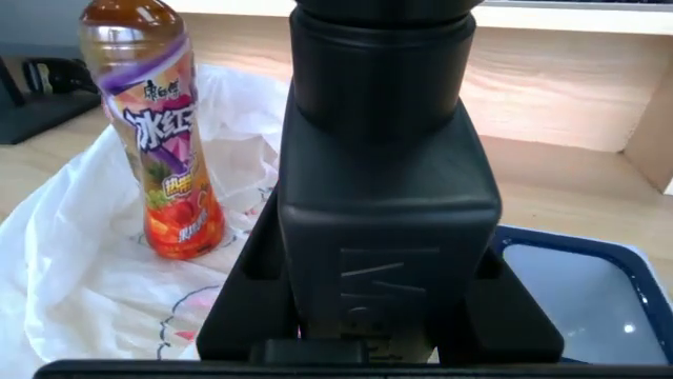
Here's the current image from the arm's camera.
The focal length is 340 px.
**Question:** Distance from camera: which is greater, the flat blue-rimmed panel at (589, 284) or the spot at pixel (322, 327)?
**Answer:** the flat blue-rimmed panel at (589, 284)

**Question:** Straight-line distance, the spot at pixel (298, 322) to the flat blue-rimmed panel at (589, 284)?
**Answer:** around 0.186 metres

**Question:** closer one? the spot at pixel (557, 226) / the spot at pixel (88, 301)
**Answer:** the spot at pixel (88, 301)

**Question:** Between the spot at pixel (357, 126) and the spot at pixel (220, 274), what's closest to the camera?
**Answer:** the spot at pixel (357, 126)

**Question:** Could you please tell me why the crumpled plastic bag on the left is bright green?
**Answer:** The crumpled plastic bag is actually mostly white, not bright green.

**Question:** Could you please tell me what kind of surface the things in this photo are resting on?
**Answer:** A light wooden surface

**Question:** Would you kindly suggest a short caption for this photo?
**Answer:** Gripper view of a bottled drink and a plastic bag

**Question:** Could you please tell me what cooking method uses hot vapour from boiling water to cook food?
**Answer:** Steaming

